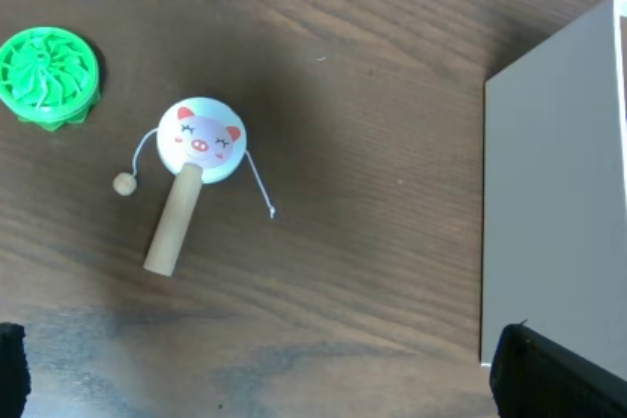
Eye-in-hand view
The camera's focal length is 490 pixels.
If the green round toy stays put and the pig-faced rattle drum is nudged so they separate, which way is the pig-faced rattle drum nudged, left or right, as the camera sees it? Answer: Right.
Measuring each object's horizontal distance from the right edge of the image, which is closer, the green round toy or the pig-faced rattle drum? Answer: The pig-faced rattle drum.
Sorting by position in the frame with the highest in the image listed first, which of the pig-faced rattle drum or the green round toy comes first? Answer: The green round toy.
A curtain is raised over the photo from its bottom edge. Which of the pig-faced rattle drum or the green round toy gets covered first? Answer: The pig-faced rattle drum.
